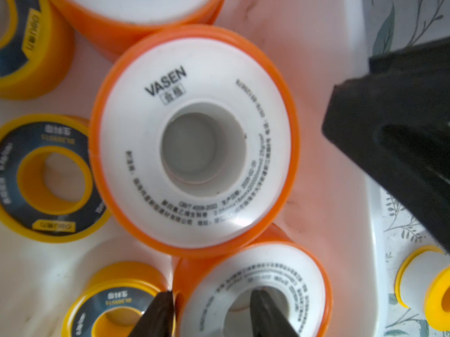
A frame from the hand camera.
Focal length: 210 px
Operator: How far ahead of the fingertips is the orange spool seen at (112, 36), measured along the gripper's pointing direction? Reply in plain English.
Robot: The remaining forward travel before the fingers are even with the orange spool seen at (112, 36) is 0.8 inches.
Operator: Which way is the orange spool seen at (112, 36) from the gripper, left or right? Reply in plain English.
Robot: To center on the orange spool seen at (112, 36), the arm must translate left.
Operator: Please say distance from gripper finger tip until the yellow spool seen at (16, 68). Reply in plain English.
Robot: From the end effector fingertips to the yellow spool seen at (16, 68) it is 4.8 inches.
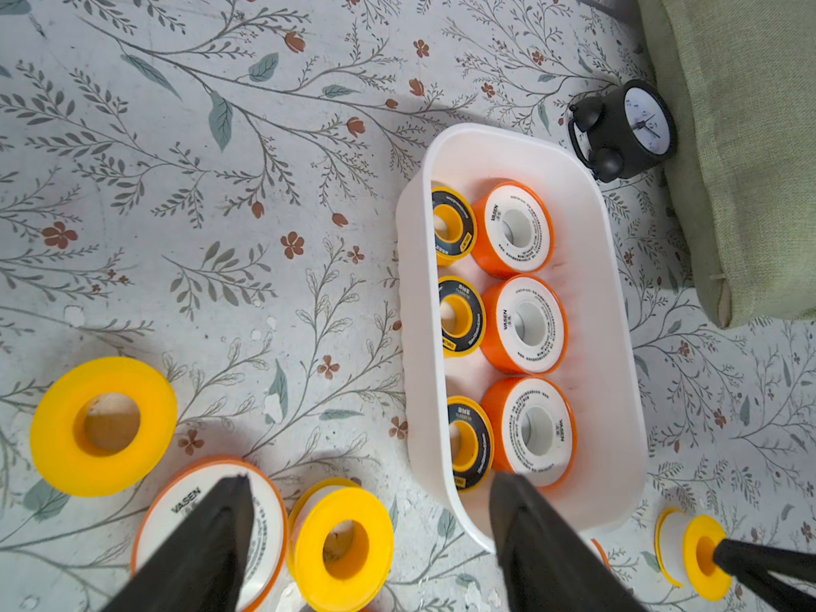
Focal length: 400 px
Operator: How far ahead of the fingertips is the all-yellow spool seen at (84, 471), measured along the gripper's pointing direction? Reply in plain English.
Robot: The remaining forward travel before the fingers are even with the all-yellow spool seen at (84, 471) is 2.5 inches.
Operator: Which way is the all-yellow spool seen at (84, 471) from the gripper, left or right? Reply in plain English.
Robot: To center on the all-yellow spool seen at (84, 471), the arm must translate left.
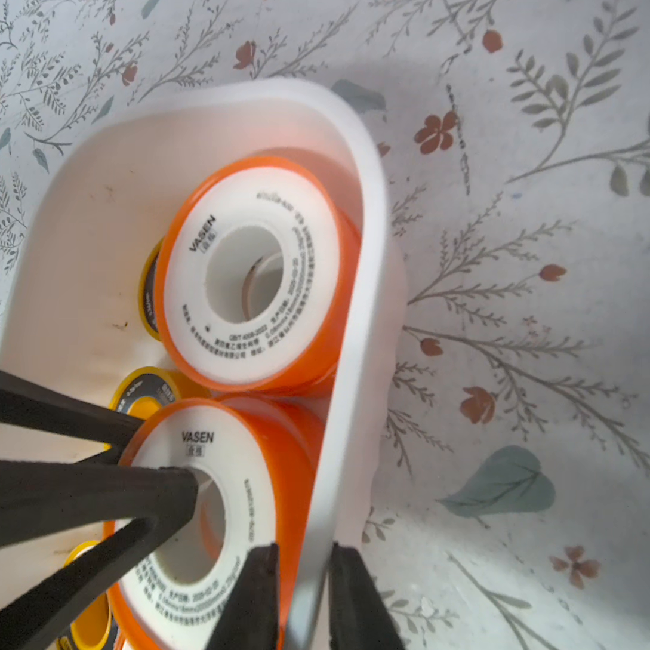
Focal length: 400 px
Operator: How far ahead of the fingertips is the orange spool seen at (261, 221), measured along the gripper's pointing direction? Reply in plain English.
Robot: The remaining forward travel before the fingers are even with the orange spool seen at (261, 221) is 2.8 inches.
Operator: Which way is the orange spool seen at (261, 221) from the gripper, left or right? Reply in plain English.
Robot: To center on the orange spool seen at (261, 221), the arm must translate left.
